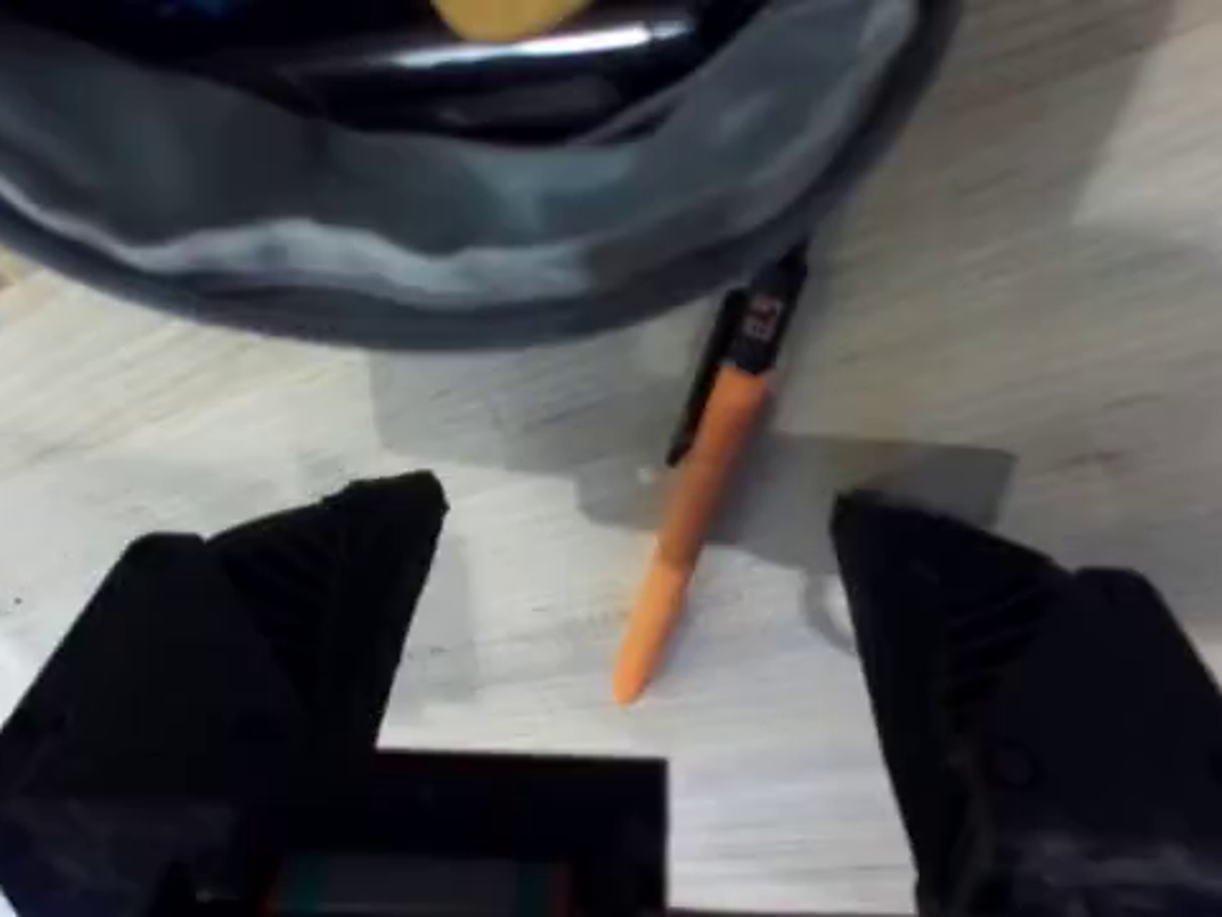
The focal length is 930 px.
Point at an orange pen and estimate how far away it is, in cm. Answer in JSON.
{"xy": [752, 322], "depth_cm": 17.5}
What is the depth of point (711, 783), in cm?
27.5
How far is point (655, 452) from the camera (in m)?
0.209
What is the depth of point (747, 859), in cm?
29.4
